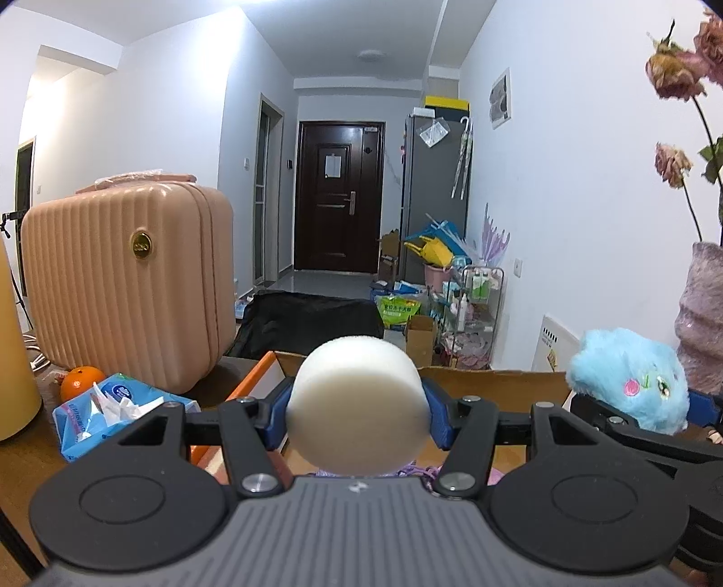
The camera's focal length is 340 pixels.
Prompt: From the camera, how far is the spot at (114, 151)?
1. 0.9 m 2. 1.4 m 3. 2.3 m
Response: 3

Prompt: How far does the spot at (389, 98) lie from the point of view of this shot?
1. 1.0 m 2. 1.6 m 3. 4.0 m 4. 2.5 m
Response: 3

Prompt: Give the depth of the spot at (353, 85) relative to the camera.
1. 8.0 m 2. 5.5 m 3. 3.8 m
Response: 3

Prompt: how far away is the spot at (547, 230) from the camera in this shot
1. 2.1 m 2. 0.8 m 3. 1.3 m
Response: 3

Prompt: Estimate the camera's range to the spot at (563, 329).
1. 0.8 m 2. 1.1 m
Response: 2

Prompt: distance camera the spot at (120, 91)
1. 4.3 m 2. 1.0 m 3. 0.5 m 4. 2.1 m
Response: 4

